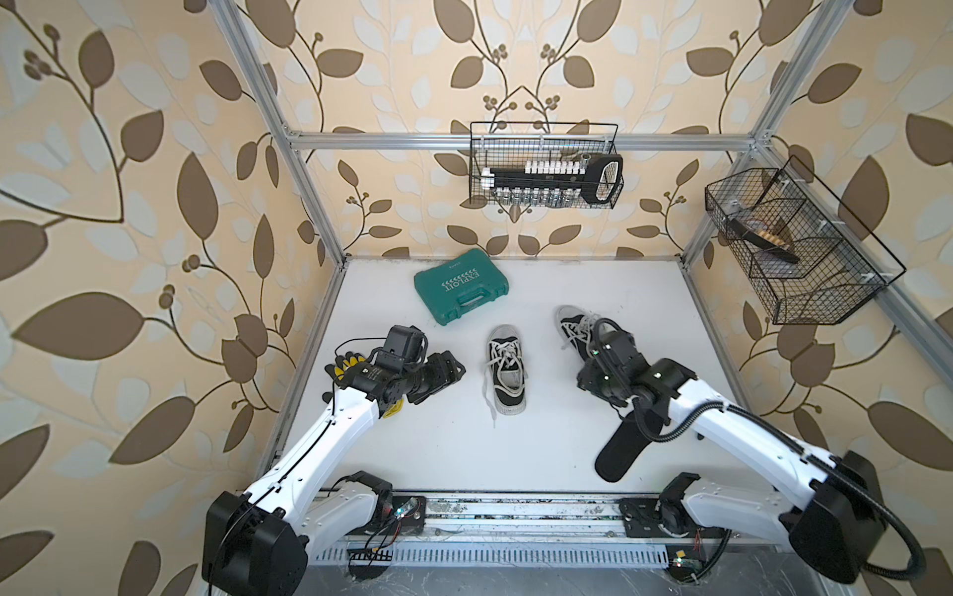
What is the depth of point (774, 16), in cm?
74.7
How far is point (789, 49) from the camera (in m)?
0.792
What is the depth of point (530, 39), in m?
0.776
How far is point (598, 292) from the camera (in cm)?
114.0
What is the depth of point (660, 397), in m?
0.546
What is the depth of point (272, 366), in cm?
90.6
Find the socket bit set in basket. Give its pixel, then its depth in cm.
(597, 178), 85.0 cm
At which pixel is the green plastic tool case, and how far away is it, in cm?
(456, 286), 108.9 cm
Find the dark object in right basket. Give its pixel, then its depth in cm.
(734, 227), 78.3 cm
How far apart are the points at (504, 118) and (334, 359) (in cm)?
76.6
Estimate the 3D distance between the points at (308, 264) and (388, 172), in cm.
37.5
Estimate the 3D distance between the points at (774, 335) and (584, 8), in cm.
86.1
